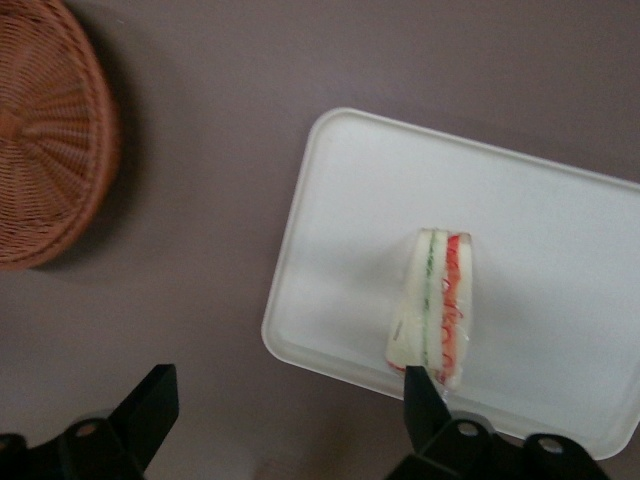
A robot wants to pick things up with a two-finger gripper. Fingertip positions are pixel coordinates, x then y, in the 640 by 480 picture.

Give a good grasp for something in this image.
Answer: [[387, 303], [476, 319]]

